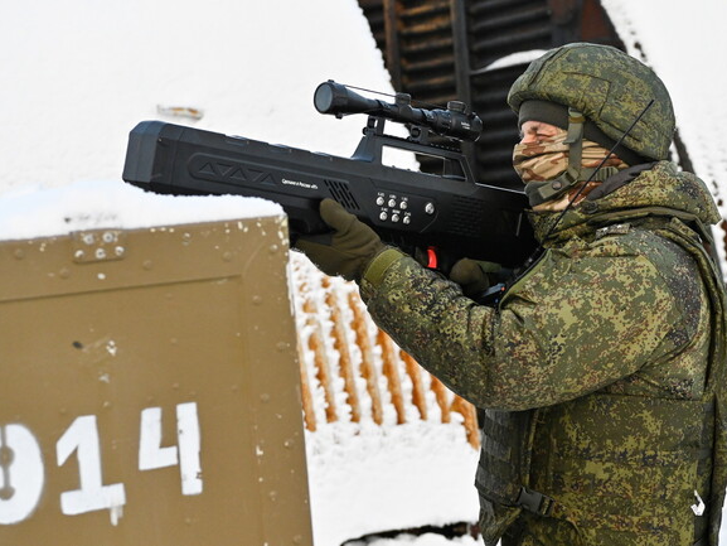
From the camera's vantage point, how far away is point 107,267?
1394 millimetres

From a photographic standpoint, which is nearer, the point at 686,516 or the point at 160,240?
the point at 160,240

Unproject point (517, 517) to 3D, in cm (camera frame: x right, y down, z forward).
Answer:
(35, 56, 198)

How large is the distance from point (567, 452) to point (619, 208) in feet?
1.74

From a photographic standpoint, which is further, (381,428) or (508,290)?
(381,428)

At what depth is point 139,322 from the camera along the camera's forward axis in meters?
1.40

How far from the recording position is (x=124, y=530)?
4.56ft

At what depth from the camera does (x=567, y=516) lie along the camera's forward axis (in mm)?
1855

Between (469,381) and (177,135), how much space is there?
0.72 meters

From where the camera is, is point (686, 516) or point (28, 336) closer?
point (28, 336)

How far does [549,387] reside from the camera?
1.64 m

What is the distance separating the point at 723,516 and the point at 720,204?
1539mm

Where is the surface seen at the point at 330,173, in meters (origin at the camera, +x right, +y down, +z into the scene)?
(-0.07, -0.21, 1.86)

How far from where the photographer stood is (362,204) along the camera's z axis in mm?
1918

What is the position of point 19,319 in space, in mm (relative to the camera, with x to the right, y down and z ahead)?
(-539, 73, 1358)

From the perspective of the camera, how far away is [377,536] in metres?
3.78

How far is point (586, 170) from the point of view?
1.93 metres

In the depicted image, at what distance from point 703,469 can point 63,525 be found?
1.34 metres

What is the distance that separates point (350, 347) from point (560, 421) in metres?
1.99

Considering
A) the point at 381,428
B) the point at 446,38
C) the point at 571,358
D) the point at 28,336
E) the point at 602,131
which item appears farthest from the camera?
the point at 446,38

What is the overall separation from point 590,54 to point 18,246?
4.34 feet

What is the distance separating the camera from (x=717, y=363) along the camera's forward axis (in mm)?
1863

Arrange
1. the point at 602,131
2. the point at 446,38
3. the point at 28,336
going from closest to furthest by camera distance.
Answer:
the point at 28,336, the point at 602,131, the point at 446,38
